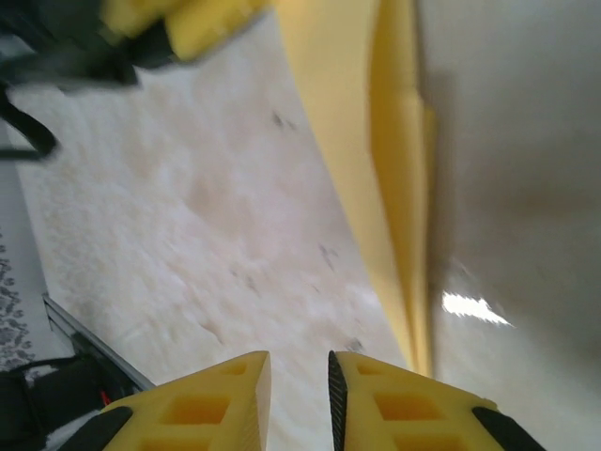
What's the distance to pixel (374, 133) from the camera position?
11.6 cm

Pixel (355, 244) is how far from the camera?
13.2 cm

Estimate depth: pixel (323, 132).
13.1 cm

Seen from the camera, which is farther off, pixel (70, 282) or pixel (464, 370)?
pixel (70, 282)

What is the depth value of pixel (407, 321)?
12.3 cm

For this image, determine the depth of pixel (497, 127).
9.2 cm

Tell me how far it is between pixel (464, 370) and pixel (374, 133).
7.8 cm

